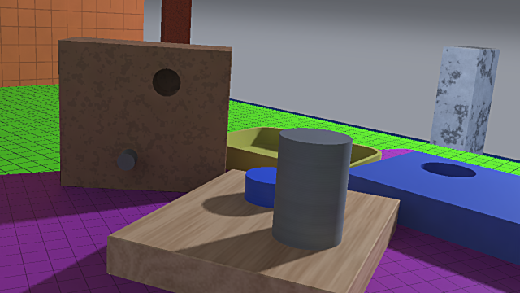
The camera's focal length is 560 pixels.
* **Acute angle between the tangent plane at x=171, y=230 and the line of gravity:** 90 degrees
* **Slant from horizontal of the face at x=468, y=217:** 90 degrees
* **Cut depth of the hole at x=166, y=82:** 2.2 cm
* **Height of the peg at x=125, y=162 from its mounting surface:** 1.2 cm
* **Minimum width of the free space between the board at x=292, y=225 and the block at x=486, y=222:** 0.8 cm
